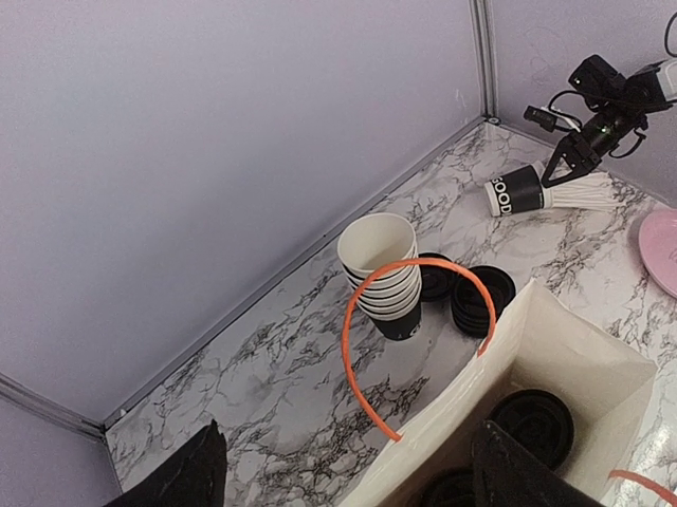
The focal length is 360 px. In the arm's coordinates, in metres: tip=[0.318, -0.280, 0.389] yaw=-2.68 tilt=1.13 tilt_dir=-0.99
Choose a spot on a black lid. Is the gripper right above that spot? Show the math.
Black lid: pixel (532, 416)
Going straight down, the gripper lands at: (424, 486)
Error right in the picture ≈ 0.111 m
Error up in the picture ≈ 0.046 m
Picture right, in the arm's axes = (cos(yaw), sin(yaw)) = (cos(-2.68), sin(-2.68)) = (-0.895, -0.445)
Picture up, in the arm's axes = (-sin(yaw), cos(yaw)) = (0.445, -0.895)
Move = error right × picture right + error up × picture up = 0.111 × (-0.895, -0.445) + 0.046 × (0.445, -0.895) = (-0.079, -0.091) m
New position = tip + move = (0.318, -0.280) + (-0.079, -0.091) = (0.239, -0.371) m
Distance to move = √((-0.079)² + (-0.091)²) = 0.121 m
Lined up (within 0.02 m)? 0.121 ≥ 0.02, so no
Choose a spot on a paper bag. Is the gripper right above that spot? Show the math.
Paper bag: pixel (544, 348)
Going straight down, the gripper lands at: (424, 486)
Error right in the picture ≈ 0.121 m
Error up in the picture ≈ 0.091 m
Picture right, in the arm's axes = (cos(yaw), sin(yaw)) = (cos(-2.68), sin(-2.68)) = (-0.895, -0.445)
Picture up, in the arm's axes = (-sin(yaw), cos(yaw)) = (0.445, -0.895)
Move = error right × picture right + error up × picture up = 0.121 × (-0.895, -0.445) + 0.091 × (0.445, -0.895) = (-0.068, -0.135) m
New position = tip + move = (0.318, -0.280) + (-0.068, -0.135) = (0.250, -0.415) m
Distance to move = √((-0.068)² + (-0.135)²) = 0.151 m
Lined up (within 0.02 m)? 0.151 ≥ 0.02, so no
